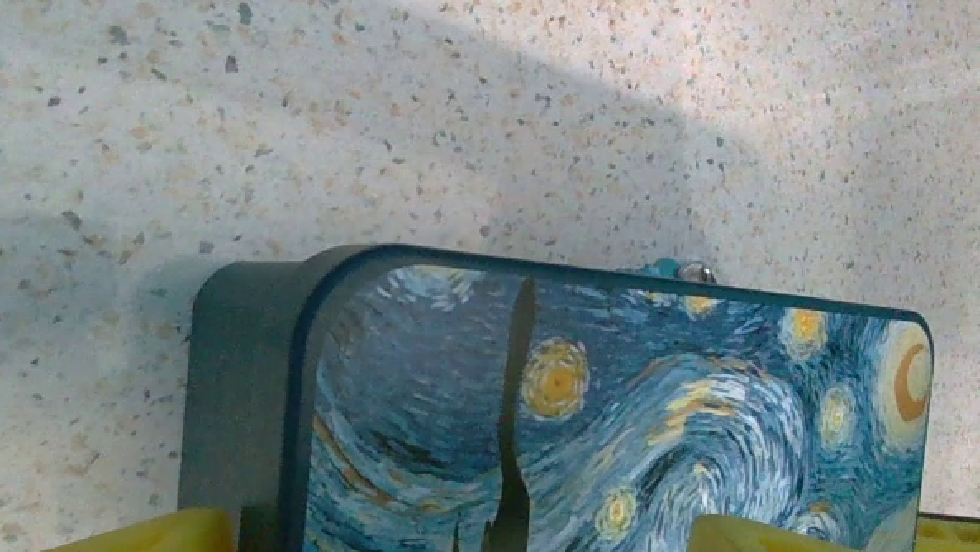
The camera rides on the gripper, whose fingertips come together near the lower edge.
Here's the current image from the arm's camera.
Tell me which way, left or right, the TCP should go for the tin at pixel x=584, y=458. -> Hmm, right.
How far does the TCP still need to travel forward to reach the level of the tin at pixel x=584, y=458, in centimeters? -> I'd say 1.1 centimeters.
